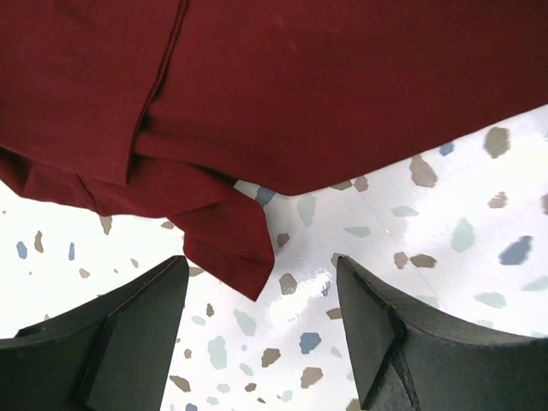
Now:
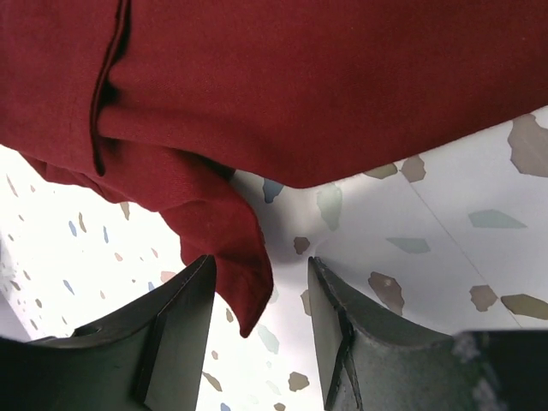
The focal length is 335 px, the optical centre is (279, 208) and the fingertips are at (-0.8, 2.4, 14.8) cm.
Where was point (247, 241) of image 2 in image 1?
[254, 235]
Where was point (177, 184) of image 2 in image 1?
[194, 192]
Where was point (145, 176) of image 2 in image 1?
[162, 187]
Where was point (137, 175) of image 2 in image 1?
[154, 186]
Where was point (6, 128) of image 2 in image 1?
[29, 141]
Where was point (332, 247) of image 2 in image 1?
[307, 238]
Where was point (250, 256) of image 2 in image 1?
[255, 247]
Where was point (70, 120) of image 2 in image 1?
[110, 139]
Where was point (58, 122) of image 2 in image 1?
[95, 141]
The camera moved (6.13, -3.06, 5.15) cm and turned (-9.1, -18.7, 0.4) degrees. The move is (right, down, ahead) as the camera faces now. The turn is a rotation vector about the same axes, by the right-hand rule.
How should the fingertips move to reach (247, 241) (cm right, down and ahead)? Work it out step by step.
Match in image 1: (254, 235)
Lens distortion: small
Without the rotation = (254, 235) rotated by (9.1, 18.7, -0.4) degrees = (365, 181)
Disparity in x = 365 - 247 = 118 px
Pixels from centre = 365 - 279 = 86 px
Depth = (focal length × move right - pixels from centre × move ahead) / disparity = (335 × 6.13 - 86 × 5.15) / 118 = (2053.55 - 442.9) / 118 = 1610.65 / 118 = 13.6 cm
Right of the camera = (x - centre x) × depth / focal length = (247 - 279) × 13.6 / 335 = -1.3 cm
Down from the camera = (y - centre y) × depth / focal length = (241 - 208) × 13.6 / 335 = 1.3 cm
Offset = (right, down, depth) - fingertips = (-1.3, 1.3, 13.6) - (-0.8, 2.4, 14.8) = (-0.5, -1.1, -1.2) cm
Between the fingers? maybe
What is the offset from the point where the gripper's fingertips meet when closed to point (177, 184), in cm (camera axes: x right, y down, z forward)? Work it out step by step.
Match in image 1: (194, 192)
Lens distortion: small
Without the rotation = (194, 192) rotated by (9.1, 18.7, -0.4) degrees = (305, 139)
Disparity in x = 305 - 177 = 128 px
Pixels from centre = 305 - 279 = 26 px
Depth = (focal length × move right - pixels from centre × move ahead) / disparity = (335 × 6.13 - 26 × 5.15) / 128 = (2053.55 - 133.9) / 128 = 1919.65 / 128 = 15.0 cm
Right of the camera = (x - centre x) × depth / focal length = (177 - 279) × 15.0 / 335 = -4.6 cm
Down from the camera = (y - centre y) × depth / focal length = (184 - 208) × 15.0 / 335 = -1.1 cm
Offset = (right, down, depth) - fingertips = (-4.6, -1.1, 15.0) - (-0.8, 2.4, 14.8) = (-3.8, -3.5, 0.2) cm
Between the fingers? no
